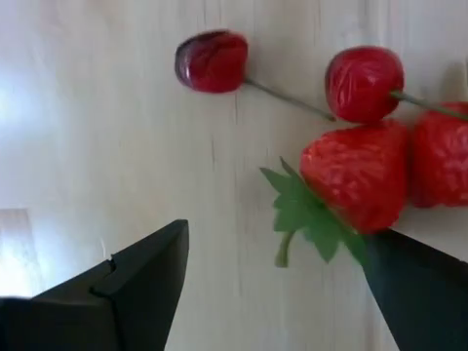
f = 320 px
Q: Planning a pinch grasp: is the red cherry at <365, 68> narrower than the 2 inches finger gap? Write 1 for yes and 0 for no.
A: 1
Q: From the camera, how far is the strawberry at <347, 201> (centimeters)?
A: 8.7 centimeters
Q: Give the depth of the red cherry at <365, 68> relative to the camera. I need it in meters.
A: 0.085 meters
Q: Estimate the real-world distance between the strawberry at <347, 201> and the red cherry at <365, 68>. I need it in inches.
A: 1.4 inches
